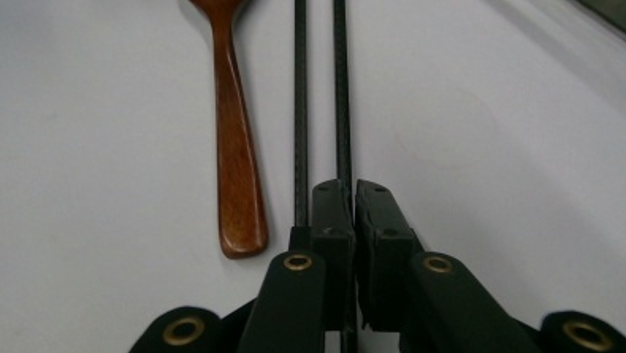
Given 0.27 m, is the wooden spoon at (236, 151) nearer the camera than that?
Yes.
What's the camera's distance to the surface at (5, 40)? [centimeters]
Its depth is about 17.5 cm.
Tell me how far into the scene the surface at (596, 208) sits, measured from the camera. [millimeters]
Estimated at 111 mm.
